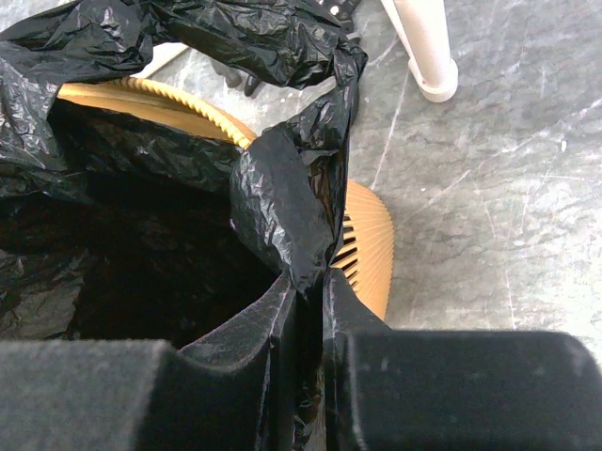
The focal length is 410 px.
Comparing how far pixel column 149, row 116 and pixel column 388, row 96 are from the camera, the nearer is pixel column 149, row 116.
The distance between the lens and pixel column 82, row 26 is 5.3 in.
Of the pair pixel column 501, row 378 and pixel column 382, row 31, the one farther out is pixel column 382, row 31.
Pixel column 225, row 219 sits 7.8 in from the camera.
